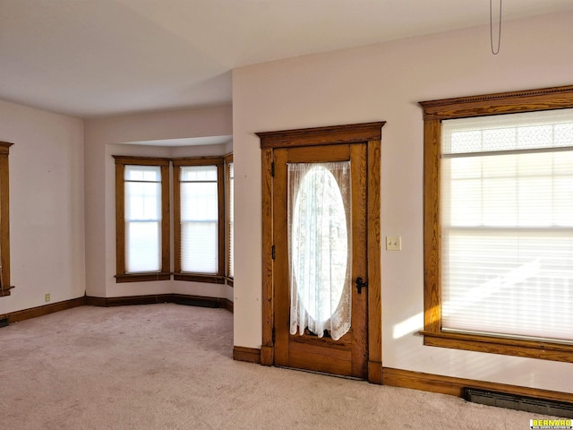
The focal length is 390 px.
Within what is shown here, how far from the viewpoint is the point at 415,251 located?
3252mm

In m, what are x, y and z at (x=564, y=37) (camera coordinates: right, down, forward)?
(2.02, -1.29, 2.87)

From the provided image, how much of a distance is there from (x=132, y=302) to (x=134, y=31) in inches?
172

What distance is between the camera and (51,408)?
294 centimetres

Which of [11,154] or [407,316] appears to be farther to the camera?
[11,154]

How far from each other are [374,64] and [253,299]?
95.1 inches

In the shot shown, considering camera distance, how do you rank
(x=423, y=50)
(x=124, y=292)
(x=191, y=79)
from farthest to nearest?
(x=124, y=292)
(x=191, y=79)
(x=423, y=50)

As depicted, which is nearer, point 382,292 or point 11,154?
point 382,292

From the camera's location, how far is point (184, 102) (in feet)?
17.2

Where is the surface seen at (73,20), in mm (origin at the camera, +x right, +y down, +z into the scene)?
(-1588, -1454, 2945)

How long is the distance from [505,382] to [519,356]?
23 centimetres

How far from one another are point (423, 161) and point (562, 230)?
110cm

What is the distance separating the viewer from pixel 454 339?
3.12 metres

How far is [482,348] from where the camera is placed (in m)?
3.04

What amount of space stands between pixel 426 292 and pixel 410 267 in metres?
0.23

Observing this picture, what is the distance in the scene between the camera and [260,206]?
3801mm

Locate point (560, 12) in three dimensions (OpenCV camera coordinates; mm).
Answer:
(1983, -1470, 2859)

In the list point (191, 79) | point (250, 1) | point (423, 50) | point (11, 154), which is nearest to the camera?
point (250, 1)

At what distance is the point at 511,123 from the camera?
9.77 ft

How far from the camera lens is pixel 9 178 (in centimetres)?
520

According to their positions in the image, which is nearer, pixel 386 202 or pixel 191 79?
pixel 386 202

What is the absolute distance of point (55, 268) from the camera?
5797 millimetres

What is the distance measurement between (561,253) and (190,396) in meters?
3.00
